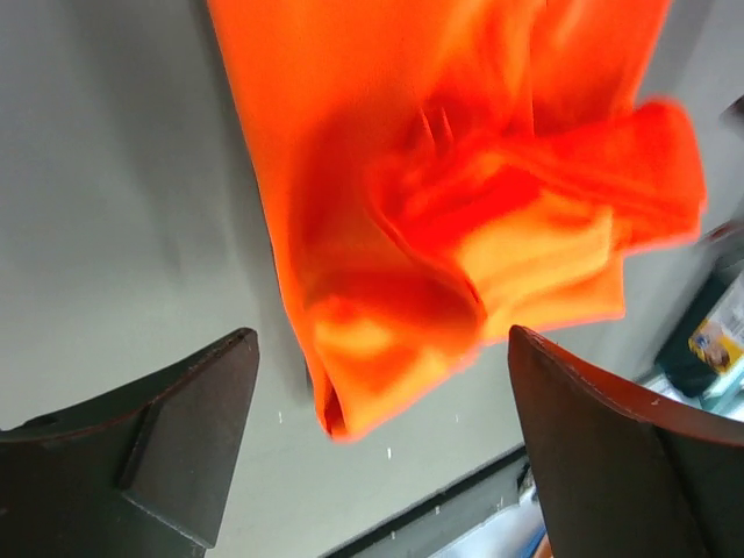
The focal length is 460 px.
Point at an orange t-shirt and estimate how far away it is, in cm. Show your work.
Location: (442, 198)
Endpoints: (267, 223), (687, 116)
Size in the image = √((687 − 267)² + (223 − 116)²) = 433 px
Physical size ≈ 16.6 cm
Depth = focal length × physical size / size in the image = 460 × 16.6 / 433 = 17.6 cm
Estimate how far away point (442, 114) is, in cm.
15.9
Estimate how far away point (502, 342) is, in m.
0.321
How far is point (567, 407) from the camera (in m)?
0.099
